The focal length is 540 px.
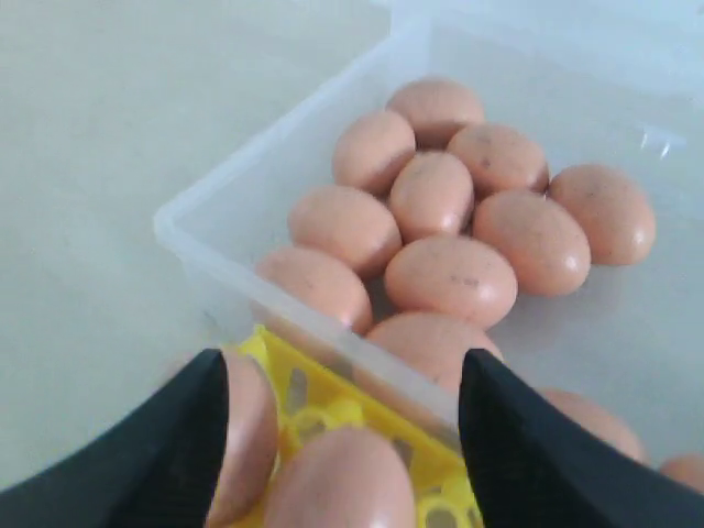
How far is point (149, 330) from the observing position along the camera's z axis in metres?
0.263

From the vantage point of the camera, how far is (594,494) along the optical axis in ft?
0.221

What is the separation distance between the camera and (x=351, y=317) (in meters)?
0.220

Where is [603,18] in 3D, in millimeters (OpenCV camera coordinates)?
(191, -169, 414)

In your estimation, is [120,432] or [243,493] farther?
[243,493]

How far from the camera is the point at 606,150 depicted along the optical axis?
355 mm

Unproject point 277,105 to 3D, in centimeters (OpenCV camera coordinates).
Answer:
(-5.3, -10.1, 40.1)

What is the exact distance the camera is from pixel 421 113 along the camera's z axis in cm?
31.2

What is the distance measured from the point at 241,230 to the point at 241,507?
0.141m

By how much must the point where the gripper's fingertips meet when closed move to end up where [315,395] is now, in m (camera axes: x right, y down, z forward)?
(-0.013, 0.028, 0.092)

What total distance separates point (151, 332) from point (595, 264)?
0.221 metres

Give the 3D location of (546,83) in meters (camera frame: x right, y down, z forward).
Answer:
(0.128, -0.104, 0.357)

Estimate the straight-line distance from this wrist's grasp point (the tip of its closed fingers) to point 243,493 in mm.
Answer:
64

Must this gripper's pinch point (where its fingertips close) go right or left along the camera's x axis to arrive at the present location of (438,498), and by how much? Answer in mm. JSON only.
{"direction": "right", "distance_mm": 28}

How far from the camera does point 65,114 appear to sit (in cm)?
38.3

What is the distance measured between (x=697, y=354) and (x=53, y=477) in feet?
0.911

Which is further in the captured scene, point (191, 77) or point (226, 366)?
point (191, 77)

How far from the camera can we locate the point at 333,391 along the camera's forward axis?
8.16 inches

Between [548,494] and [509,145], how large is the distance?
0.237 m

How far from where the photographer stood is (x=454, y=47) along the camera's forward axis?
0.359 metres

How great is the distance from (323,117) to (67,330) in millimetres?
167

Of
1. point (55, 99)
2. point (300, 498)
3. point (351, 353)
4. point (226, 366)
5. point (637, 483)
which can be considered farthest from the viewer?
point (55, 99)

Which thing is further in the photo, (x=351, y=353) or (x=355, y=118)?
(x=355, y=118)

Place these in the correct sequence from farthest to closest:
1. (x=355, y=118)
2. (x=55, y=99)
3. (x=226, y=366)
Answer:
(x=55, y=99) → (x=355, y=118) → (x=226, y=366)

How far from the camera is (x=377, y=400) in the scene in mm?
202

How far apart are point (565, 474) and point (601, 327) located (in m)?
0.218

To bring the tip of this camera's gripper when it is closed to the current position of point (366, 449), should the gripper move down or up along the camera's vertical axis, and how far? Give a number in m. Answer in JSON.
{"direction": "down", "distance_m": 0.029}
